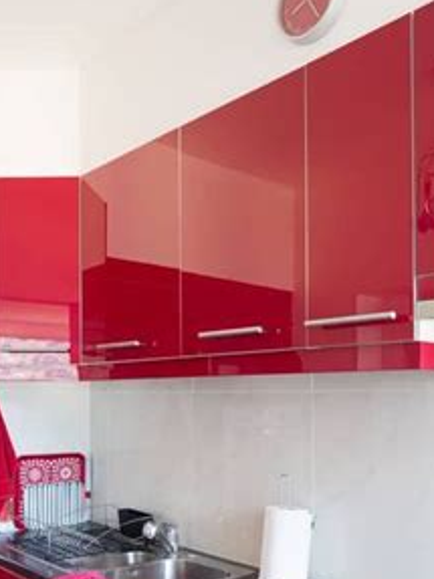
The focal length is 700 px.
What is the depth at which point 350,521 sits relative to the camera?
1.87 meters

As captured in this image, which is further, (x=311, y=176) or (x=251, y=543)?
(x=251, y=543)

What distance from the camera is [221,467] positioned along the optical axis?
7.70 ft

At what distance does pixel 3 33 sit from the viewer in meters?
2.51

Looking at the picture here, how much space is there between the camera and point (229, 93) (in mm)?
2060

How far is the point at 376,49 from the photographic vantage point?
5.13 ft

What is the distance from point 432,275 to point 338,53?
0.59 metres

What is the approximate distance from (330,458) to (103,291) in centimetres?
95

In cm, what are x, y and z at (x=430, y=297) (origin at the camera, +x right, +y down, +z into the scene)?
(42, 2, 138)

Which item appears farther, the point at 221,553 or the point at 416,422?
the point at 221,553

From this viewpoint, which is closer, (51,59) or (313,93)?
(313,93)

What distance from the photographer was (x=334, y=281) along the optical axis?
5.20 feet

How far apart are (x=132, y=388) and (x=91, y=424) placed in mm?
358

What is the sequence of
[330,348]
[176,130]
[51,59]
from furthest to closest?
[51,59]
[176,130]
[330,348]

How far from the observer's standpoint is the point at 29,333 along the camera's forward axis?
8.28ft

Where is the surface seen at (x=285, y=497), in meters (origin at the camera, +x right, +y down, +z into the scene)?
(0.21, 0.64, 2.09)

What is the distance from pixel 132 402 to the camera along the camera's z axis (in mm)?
2814

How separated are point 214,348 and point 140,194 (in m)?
0.63

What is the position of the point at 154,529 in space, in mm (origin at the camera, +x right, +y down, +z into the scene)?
(-222, 857, 2432)

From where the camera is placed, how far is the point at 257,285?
1775mm

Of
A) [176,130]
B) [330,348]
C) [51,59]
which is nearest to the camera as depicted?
[330,348]

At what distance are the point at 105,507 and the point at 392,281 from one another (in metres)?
1.89

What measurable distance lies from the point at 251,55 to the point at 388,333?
944 mm
